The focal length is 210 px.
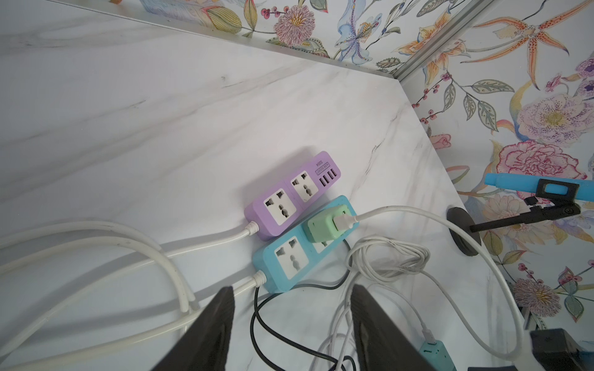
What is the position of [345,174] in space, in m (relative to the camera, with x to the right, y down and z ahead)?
(0.094, -0.011, 0.382)

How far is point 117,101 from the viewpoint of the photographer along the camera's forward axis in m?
0.23

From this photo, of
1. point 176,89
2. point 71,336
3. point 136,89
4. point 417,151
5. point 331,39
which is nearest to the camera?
point 71,336

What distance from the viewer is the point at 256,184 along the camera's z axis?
0.28 metres

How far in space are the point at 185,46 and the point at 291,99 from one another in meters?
0.18

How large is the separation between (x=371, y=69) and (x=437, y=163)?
33.1cm

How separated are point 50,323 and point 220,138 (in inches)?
8.46

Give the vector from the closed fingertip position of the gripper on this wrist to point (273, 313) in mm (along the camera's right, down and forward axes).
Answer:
(-24, 89, 139)

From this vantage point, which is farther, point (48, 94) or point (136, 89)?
point (136, 89)

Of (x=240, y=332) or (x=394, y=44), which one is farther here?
(x=394, y=44)

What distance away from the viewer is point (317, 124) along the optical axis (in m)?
0.39

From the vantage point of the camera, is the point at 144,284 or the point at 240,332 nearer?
the point at 144,284

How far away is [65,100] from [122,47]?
9.6 cm

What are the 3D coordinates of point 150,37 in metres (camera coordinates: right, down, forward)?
(-0.195, -0.183, 0.283)

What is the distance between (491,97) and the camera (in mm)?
566

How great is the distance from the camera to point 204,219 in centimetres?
23.3

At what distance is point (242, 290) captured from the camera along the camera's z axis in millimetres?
219

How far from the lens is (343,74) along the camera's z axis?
511 millimetres

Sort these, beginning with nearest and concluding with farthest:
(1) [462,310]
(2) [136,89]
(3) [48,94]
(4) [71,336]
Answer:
(4) [71,336] < (3) [48,94] < (2) [136,89] < (1) [462,310]

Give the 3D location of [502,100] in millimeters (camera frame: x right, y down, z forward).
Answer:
(551, -198, 550)

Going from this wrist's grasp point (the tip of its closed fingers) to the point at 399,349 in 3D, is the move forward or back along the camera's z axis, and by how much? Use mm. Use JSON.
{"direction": "back", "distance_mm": 35}

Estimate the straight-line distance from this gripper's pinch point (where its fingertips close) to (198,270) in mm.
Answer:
157

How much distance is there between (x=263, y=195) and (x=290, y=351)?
164 mm

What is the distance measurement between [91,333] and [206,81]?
0.29m

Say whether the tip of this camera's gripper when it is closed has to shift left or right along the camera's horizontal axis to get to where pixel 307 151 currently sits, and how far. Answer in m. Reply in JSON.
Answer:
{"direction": "right", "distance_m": 0.023}

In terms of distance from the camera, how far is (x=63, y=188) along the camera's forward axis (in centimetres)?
18.4

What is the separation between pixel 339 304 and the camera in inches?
10.99
